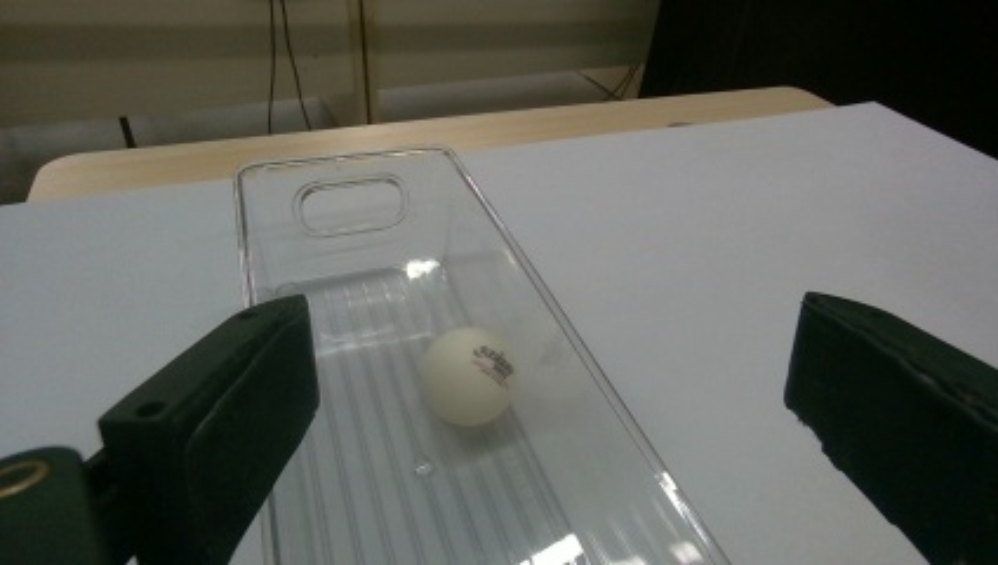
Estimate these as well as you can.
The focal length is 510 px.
Estimate the white ball at (467, 377)'s real width, not how big it looks in the image.
(A) 21 mm
(B) 58 mm
(C) 35 mm
(D) 98 mm
-> (C) 35 mm
Depth estimate for the white ball at (467, 377), please.
(A) 331 mm
(B) 199 mm
-> (B) 199 mm
